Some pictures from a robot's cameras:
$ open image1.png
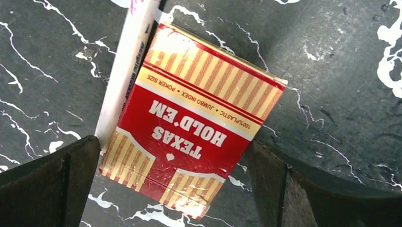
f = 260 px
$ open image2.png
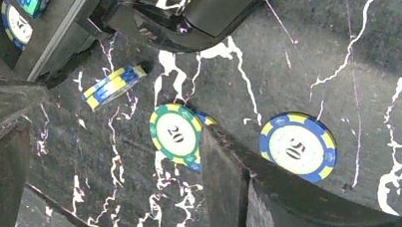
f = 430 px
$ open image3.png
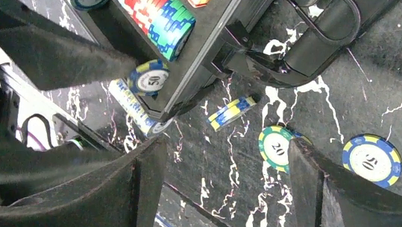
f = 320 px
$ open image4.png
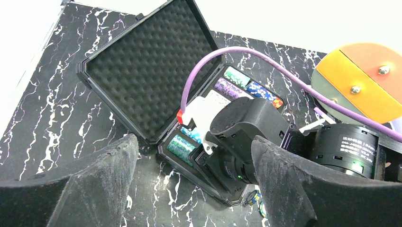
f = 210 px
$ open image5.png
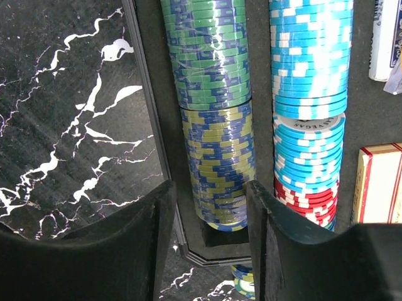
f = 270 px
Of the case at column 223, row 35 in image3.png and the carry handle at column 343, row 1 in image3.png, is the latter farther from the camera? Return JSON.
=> {"value": false}
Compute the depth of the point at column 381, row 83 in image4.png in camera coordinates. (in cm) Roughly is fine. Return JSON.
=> {"value_cm": 49}
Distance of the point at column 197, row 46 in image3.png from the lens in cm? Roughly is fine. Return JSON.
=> {"value_cm": 22}
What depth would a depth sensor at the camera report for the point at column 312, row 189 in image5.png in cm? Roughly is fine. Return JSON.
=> {"value_cm": 15}
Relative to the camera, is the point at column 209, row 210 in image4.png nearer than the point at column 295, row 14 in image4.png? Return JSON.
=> {"value": true}
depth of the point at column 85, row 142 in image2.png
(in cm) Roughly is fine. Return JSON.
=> {"value_cm": 33}
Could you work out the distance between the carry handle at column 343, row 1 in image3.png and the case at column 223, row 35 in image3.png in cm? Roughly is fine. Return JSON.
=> {"value_cm": 7}
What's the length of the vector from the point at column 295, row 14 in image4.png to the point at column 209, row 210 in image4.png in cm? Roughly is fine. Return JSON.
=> {"value_cm": 66}
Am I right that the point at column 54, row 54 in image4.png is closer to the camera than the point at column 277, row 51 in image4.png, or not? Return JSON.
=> {"value": true}
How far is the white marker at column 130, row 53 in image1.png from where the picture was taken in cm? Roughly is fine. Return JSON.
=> {"value_cm": 13}
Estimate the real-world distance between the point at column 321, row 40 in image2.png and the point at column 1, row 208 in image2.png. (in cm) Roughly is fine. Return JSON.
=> {"value_cm": 16}
